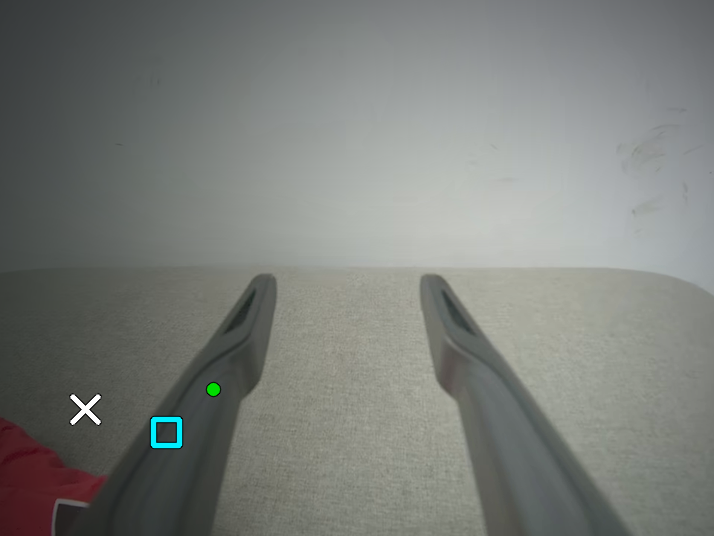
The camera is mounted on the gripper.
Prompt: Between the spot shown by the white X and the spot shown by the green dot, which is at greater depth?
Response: spot shown by the white X

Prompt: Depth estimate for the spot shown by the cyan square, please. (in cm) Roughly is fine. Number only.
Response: 6

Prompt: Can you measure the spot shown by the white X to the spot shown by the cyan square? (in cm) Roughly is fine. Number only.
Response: 31

